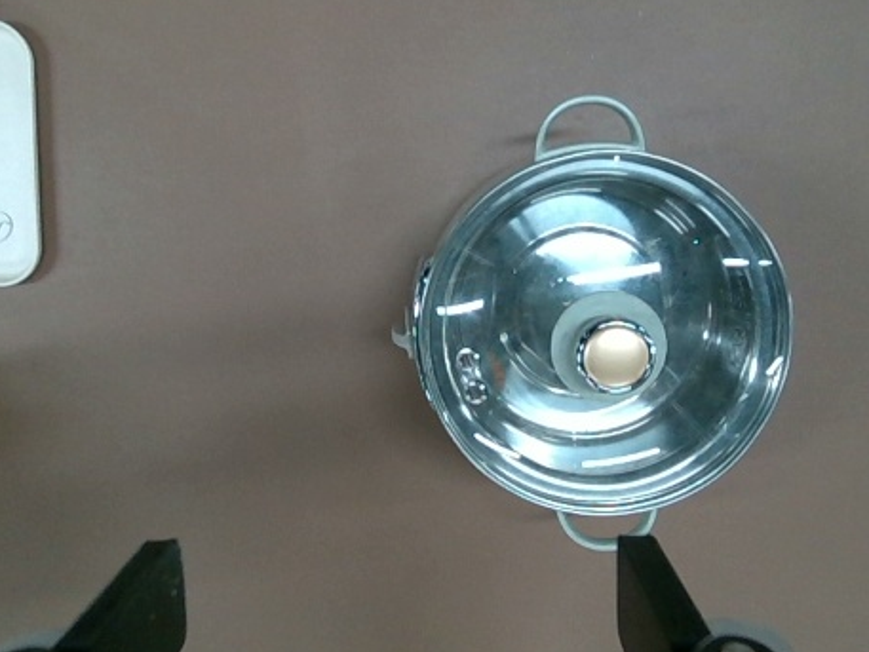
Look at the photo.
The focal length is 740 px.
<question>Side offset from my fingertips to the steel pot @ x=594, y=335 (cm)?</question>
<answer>right 10</answer>
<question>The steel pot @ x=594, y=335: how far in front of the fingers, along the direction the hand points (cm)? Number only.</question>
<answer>27</answer>
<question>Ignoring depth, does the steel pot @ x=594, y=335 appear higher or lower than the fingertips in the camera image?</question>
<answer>higher</answer>
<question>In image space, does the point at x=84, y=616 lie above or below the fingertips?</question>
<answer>below</answer>
